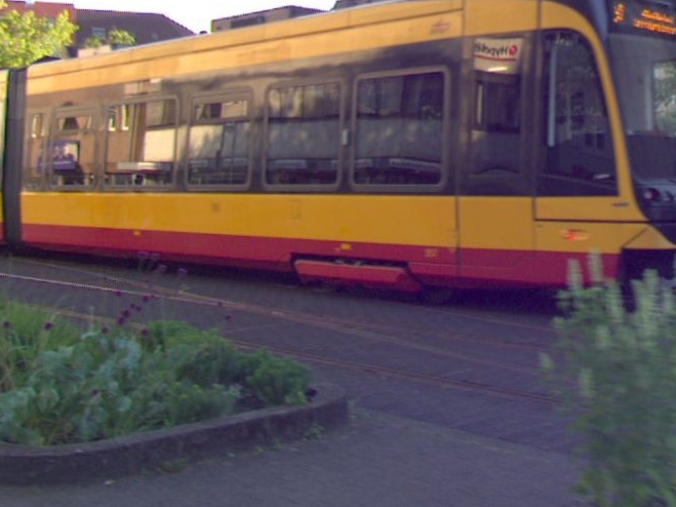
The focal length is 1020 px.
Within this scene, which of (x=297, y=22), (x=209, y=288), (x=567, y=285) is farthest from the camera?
(x=209, y=288)

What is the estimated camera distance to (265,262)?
13.0 meters

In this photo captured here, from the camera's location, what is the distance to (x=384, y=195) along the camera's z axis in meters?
11.2

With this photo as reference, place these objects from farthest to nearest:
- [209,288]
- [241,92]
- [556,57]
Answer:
[209,288]
[241,92]
[556,57]

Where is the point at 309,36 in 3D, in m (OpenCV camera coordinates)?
(-0.33, -2.49, 12.20)

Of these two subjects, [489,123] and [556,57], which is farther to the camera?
[556,57]

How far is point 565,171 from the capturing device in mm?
9253

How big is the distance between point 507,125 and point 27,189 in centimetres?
1086

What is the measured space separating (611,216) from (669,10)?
2096 mm

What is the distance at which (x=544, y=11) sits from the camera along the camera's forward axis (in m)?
9.47

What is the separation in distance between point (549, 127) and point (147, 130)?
37.5ft

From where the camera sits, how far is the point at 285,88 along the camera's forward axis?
1250 centimetres

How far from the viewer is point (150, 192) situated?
15.1m

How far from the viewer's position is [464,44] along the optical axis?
33.6 ft

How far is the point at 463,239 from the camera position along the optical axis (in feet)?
33.6

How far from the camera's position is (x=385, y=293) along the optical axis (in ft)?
39.1

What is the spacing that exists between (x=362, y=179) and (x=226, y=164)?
4.95 m

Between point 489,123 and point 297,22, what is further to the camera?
point 297,22

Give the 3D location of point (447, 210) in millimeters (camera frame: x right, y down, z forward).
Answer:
(1111, -418, 10359)

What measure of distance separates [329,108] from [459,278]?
6.01 meters

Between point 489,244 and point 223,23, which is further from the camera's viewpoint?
point 223,23

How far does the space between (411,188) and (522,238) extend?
1618 mm

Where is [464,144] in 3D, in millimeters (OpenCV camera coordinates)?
(1358, -1135, 10937)
